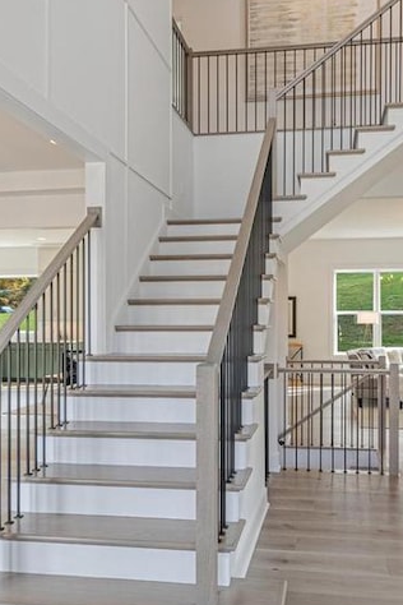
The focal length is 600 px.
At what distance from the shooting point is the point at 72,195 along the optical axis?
719cm

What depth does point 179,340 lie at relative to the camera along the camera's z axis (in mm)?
4150

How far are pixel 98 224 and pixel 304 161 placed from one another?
2846mm

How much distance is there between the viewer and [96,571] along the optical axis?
8.86ft

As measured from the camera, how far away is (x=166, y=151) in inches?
211

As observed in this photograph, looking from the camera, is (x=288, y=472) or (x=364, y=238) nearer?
(x=288, y=472)

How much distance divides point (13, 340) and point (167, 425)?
1.06m

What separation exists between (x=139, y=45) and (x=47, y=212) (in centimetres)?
302

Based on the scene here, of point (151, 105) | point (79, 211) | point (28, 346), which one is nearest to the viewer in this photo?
point (28, 346)

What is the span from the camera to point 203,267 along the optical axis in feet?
15.9

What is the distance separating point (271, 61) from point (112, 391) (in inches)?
213

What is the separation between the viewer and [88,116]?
3.77m

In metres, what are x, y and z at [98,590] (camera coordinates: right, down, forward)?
(-0.43, 1.23, 2.56)

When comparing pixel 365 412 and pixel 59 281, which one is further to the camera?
pixel 365 412

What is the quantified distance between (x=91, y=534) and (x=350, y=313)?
11.0 m

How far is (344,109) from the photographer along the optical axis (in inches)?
280

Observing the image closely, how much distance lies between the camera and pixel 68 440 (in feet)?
11.0

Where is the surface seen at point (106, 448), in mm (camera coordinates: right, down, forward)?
(-518, 807, 3331)

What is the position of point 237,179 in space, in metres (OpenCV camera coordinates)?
(0.38, -1.26, 6.18)

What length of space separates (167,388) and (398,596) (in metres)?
1.72

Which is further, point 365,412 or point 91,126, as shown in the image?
point 365,412

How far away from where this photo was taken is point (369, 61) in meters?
6.95

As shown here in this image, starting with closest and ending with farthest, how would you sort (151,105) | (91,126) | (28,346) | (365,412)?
(28,346) < (91,126) < (151,105) < (365,412)
